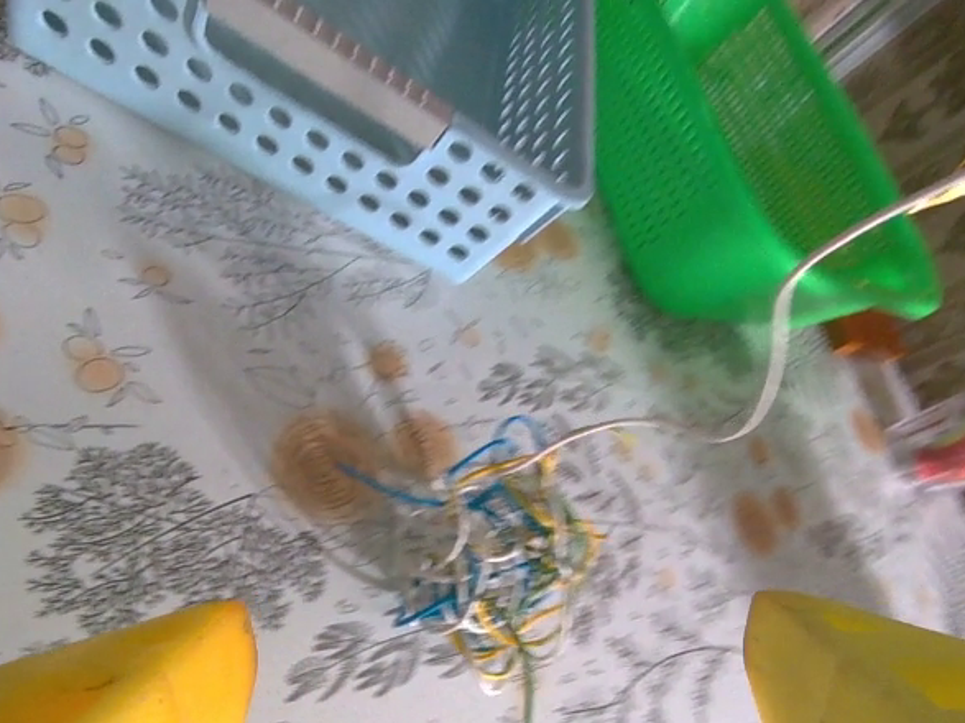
Would the hand remain short of the pale blue perforated basket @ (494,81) following a 0.5 m forward move along its axis? Write 1 for yes and 0 for no. Answer: 0
Is the pale blue perforated basket within 0.047 m of the gripper's line of approach? Write 1 for yes and 0 for no. Answer: 0
